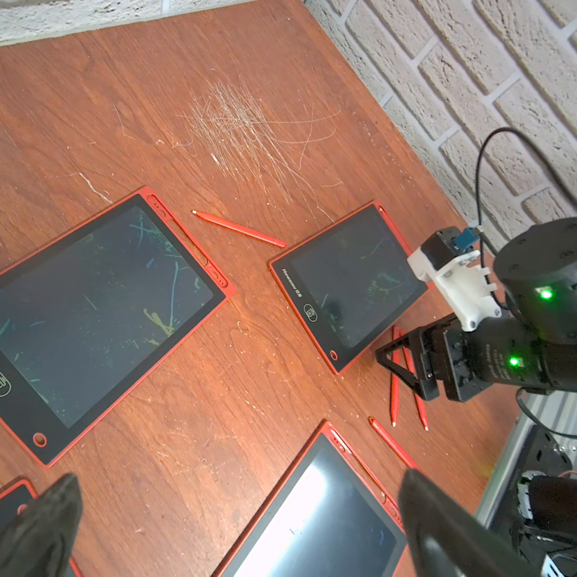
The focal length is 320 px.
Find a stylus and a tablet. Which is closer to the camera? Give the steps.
Stylus: pixel (207, 217), depth ≈ 35.9 cm
Tablet: pixel (53, 337), depth ≈ 27.4 cm
Depths: 27.4 < 35.9
Closer: tablet
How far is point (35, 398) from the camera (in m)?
0.257
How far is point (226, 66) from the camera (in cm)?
44.1
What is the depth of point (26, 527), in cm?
7.2
